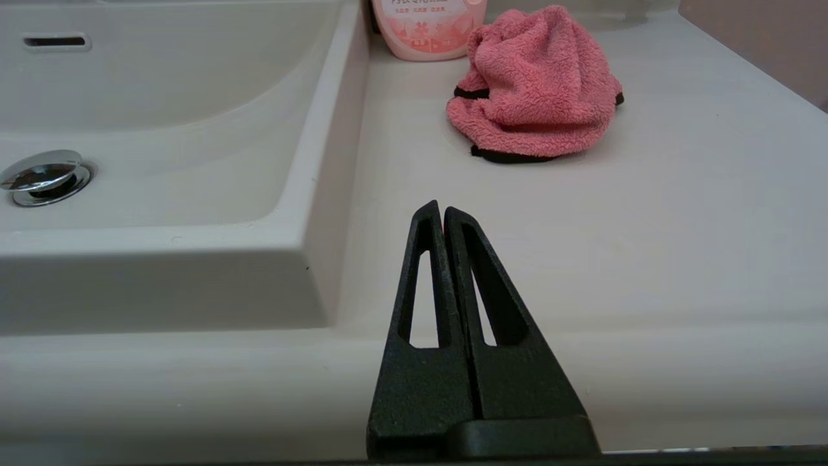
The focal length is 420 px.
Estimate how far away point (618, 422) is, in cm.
19.5
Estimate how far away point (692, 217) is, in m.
0.259
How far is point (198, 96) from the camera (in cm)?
41.0
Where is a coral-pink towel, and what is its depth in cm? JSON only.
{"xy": [533, 83], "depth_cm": 28.3}
